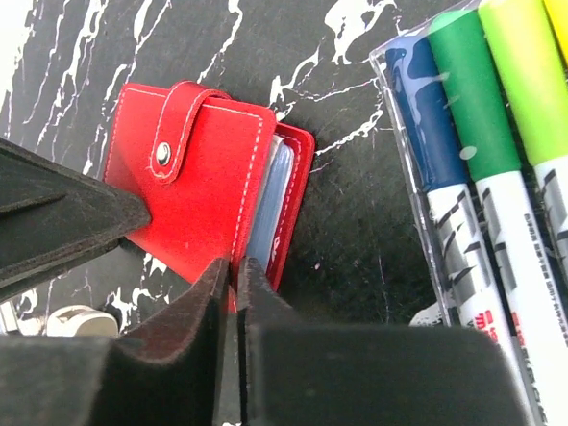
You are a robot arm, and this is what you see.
Please determine whether the spot at pixel x=525, y=212 is closer to the camera than the spot at pixel x=221, y=81.
(1) No
(2) Yes
2
Which is nearer in depth, the spot at pixel x=501, y=63 or the spot at pixel x=406, y=204?
(1) the spot at pixel x=501, y=63
(2) the spot at pixel x=406, y=204
1
Calculate the distance from the spot at pixel x=439, y=39 to the spot at pixel x=406, y=204.
(1) 0.6 in
(2) 0.3 in
(3) 1.0 in
(4) 1.8 in
4
What depth would a depth sensor at the camera report for the spot at pixel x=275, y=103?
(1) 13.3 in
(2) 6.3 in
2
